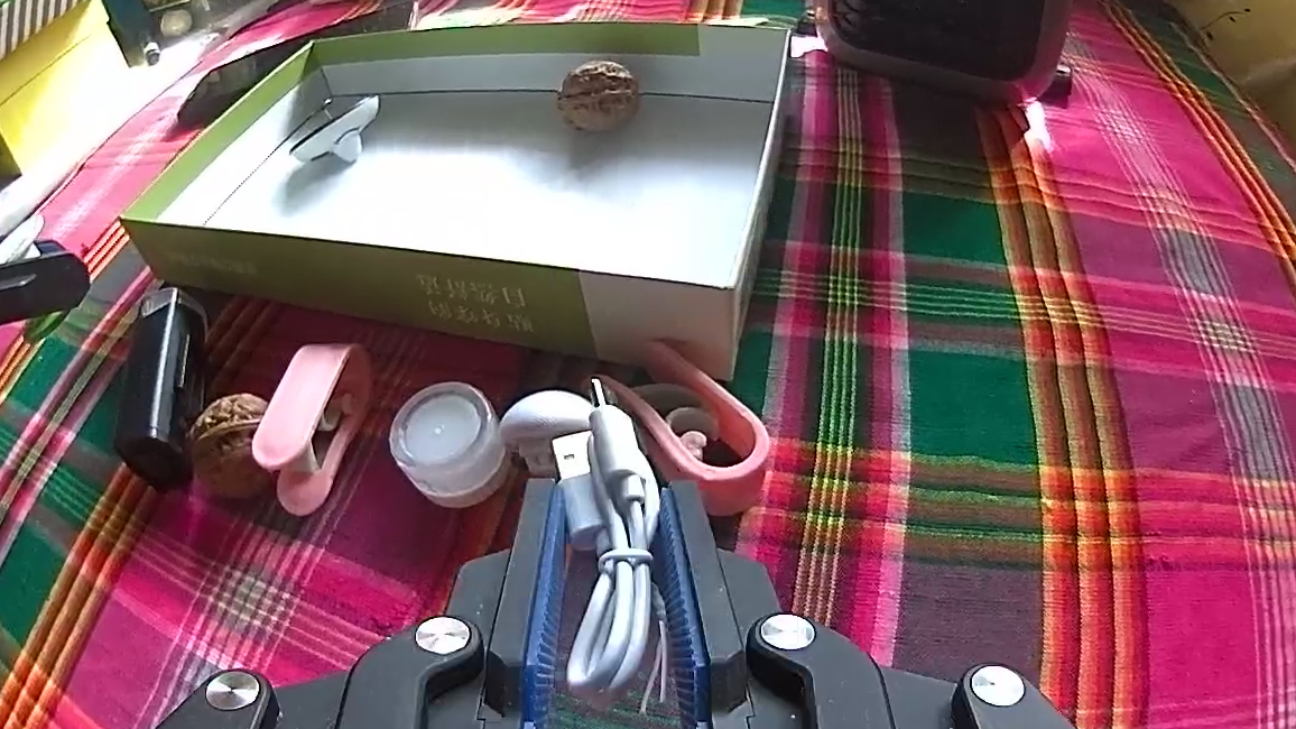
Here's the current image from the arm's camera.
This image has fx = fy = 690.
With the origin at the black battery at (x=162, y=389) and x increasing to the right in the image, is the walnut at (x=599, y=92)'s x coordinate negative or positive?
Positive.
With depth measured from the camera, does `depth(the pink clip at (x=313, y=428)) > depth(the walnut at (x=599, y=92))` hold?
No.
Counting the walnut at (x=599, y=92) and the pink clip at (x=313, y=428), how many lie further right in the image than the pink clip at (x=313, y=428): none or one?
One.
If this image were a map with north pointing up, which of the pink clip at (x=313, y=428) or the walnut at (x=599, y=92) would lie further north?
The walnut.
